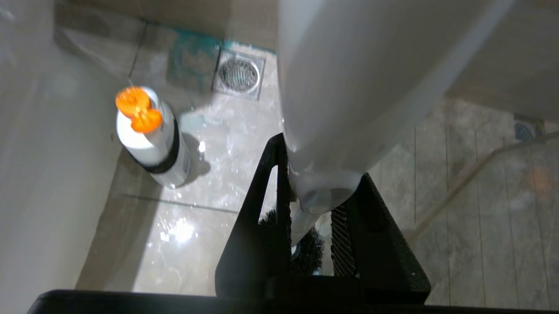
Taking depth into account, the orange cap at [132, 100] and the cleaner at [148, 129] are 1.5 inches apart.
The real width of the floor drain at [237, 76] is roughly 3.8 inches.
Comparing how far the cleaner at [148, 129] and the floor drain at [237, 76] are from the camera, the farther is the floor drain.
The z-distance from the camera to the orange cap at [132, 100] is 11.0 inches.
